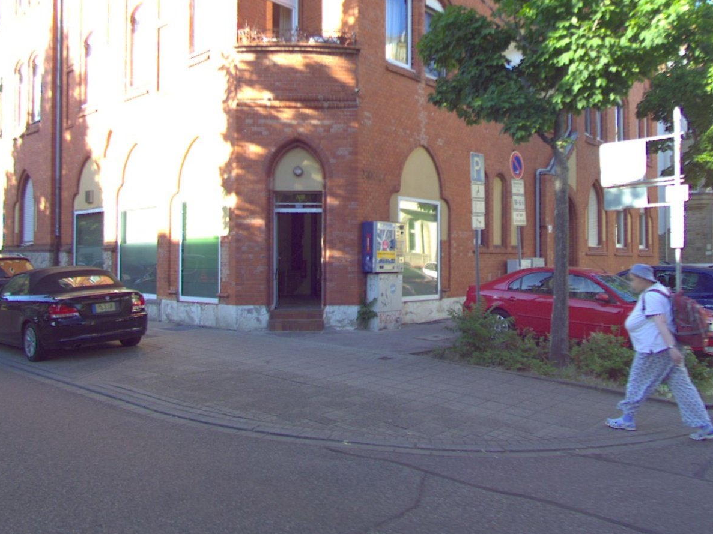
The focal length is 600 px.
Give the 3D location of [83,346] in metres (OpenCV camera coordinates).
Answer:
(-4.11, 1.17, 9.18)

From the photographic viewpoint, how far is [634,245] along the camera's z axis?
23861 mm

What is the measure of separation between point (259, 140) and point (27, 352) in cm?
555

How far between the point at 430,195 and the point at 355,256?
307 centimetres

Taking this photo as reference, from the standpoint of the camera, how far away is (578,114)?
893cm

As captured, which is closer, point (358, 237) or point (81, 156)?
point (358, 237)

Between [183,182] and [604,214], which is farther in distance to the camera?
[604,214]

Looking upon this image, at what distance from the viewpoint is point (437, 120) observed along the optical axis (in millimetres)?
14208

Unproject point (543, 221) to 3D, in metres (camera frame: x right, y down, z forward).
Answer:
(5.68, -1.33, 18.00)

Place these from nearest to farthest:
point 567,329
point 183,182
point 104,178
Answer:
point 567,329, point 183,182, point 104,178

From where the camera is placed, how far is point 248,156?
39.6 feet

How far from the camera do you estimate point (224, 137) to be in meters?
12.3

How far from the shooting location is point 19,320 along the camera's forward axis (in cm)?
959

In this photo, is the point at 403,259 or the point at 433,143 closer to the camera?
the point at 403,259

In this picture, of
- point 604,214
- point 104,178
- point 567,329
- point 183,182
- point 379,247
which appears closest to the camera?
point 567,329

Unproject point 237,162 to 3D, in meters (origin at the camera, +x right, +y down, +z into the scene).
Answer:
(-2.40, -2.06, 12.07)

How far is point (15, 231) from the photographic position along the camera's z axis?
65.4ft

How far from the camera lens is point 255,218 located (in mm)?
12085

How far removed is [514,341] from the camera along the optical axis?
962cm

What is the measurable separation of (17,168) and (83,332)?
13.2 meters

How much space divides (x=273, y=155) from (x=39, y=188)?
10168 millimetres

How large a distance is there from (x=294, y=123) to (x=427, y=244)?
14.2 feet

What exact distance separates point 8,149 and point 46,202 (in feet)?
12.7
